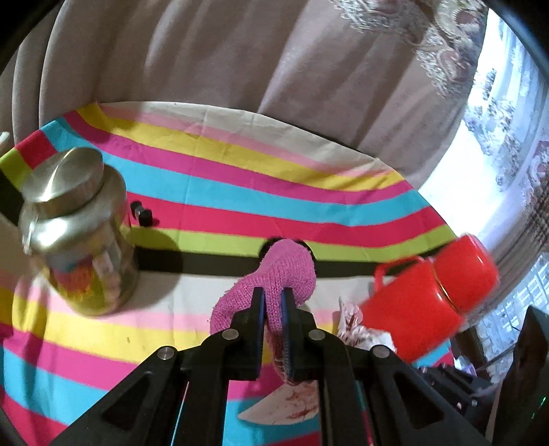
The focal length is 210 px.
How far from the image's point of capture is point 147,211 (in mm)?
297

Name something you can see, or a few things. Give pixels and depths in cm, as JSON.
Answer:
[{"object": "pink knitted sock", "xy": [285, 271], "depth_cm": 11.8}, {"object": "striped cloth", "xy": [206, 192], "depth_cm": 39.9}]

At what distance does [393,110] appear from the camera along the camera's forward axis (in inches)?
15.45

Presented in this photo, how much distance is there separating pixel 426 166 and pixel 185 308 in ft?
2.178

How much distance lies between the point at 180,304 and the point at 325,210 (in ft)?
1.264

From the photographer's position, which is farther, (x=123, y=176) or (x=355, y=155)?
(x=355, y=155)

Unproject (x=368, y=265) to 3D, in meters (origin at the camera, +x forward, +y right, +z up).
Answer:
(0.418, 0.209, -0.065)

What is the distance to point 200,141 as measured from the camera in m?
0.383

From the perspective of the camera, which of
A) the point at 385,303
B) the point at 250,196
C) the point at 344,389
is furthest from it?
the point at 250,196

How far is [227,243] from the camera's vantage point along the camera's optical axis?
33.9cm

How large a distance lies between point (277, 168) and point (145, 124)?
1.006 ft

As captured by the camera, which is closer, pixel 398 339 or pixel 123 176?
pixel 398 339

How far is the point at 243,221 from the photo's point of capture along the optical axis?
1.282ft

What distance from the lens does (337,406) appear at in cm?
3.7

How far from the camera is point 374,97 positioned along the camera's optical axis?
0.372 m

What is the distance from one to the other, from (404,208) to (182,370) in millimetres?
579

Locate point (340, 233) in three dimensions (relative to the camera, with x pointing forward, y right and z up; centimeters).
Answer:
(46.6, 15.9, 0.4)

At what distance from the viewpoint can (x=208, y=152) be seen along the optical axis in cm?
40.0
